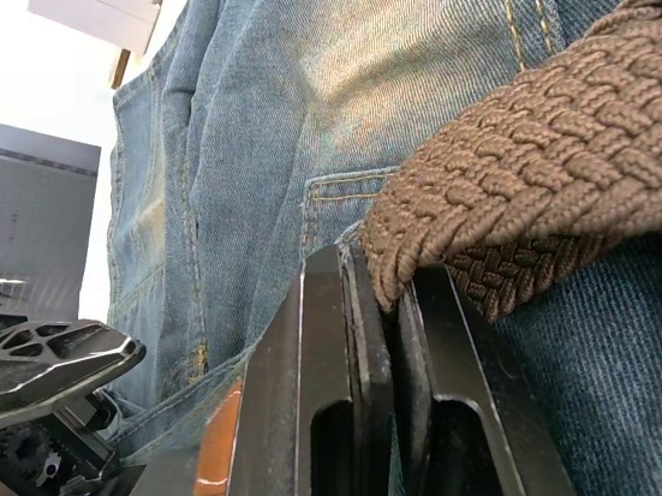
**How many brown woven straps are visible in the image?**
One

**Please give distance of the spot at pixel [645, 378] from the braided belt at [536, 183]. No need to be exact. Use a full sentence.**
In the real scene, the spot at pixel [645, 378] and the braided belt at [536, 183] are separated by 38 mm, point to point.

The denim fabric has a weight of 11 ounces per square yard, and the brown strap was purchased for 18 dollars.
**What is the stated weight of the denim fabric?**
11 ounces per square yard

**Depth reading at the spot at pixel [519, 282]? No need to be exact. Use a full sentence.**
As far as I can tell, the spot at pixel [519, 282] is 82 mm from the camera.

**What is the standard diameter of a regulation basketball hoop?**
A regulation basketball hoop has an inner diameter of 18 inches, or about 46 centimetres.

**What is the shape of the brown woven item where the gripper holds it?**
A long, flat band

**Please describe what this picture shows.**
A dark gripper is holding a brown braided strap over a piece of faded blue denim, with other dark mechanical parts visible at the left.

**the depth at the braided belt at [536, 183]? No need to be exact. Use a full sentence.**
The estimated depth of the braided belt at [536, 183] from the camera is 61 mm.

